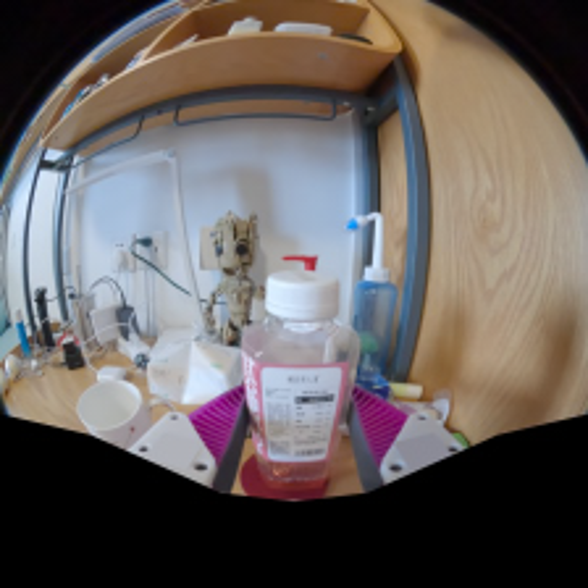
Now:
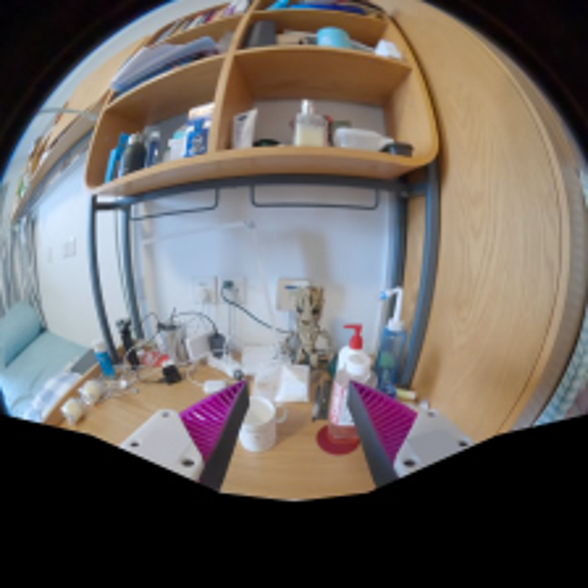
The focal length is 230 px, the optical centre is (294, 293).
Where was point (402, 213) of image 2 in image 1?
[372, 144]
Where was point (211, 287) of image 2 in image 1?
[128, 248]
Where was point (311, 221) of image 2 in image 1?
[252, 156]
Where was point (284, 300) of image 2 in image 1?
[208, 255]
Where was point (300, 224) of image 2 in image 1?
[238, 159]
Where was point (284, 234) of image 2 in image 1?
[217, 173]
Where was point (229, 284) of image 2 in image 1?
[147, 242]
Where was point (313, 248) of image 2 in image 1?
[254, 187]
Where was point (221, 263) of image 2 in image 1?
[141, 216]
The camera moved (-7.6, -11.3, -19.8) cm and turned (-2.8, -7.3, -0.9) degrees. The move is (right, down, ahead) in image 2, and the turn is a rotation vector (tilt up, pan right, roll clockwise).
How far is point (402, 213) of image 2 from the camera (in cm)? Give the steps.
Same point in image 1: (372, 144)
Lens distortion: too large to triangulate
Depth: about 53.1 cm
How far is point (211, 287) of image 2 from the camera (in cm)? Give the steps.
Same point in image 1: (128, 248)
Lens distortion: too large to triangulate
Depth: about 65.5 cm
